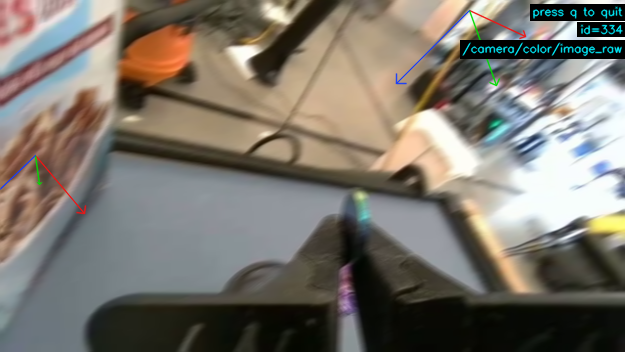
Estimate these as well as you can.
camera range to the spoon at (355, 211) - 9 cm
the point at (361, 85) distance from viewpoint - 330 cm
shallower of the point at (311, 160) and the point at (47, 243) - the point at (47, 243)
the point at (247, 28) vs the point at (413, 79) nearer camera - the point at (247, 28)
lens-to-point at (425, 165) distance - 187 cm
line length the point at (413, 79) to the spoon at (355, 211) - 488 cm
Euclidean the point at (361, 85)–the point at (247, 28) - 130 cm
